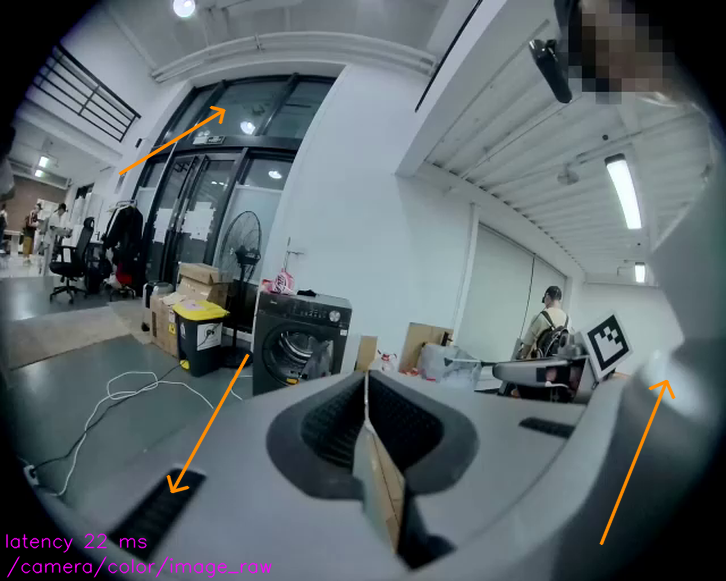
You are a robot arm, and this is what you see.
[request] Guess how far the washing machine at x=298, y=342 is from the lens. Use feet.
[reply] 5.0 ft
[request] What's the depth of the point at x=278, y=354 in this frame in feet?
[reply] 4.1 ft
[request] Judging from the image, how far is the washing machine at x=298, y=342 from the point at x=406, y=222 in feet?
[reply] 5.6 ft
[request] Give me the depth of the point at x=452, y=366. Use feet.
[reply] 4.7 ft
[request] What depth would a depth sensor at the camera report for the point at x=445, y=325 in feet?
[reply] 6.6 ft
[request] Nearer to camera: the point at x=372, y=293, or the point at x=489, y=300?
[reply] the point at x=372, y=293
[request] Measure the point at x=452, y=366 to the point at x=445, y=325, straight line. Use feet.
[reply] 2.1 ft
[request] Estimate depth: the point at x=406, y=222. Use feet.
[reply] 6.1 ft
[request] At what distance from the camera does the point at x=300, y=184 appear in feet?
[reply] 5.5 ft
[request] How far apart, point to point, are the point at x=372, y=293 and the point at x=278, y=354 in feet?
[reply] 3.6 ft
